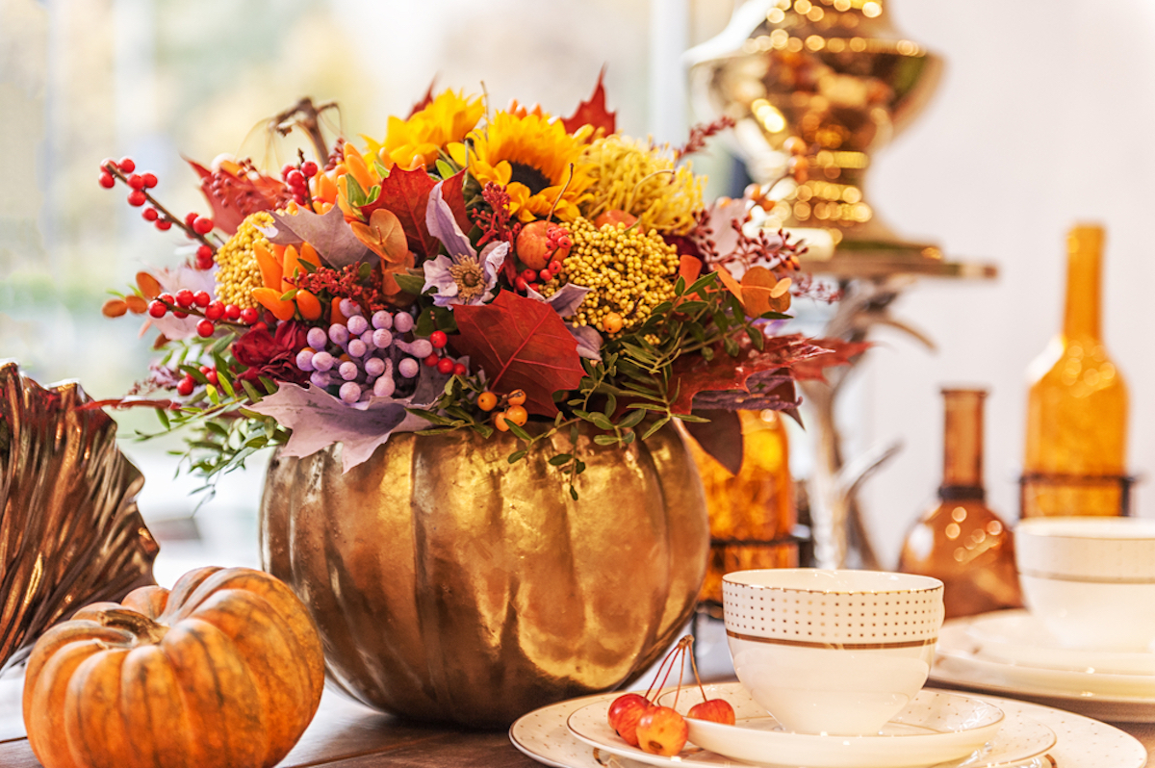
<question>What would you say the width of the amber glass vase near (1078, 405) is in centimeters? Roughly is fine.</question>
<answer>7 cm</answer>
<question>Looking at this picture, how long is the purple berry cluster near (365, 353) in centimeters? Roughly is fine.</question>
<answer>6 cm</answer>
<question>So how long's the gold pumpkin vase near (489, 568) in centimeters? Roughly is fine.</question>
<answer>20 cm</answer>
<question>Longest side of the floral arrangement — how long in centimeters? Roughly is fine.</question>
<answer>33 cm</answer>
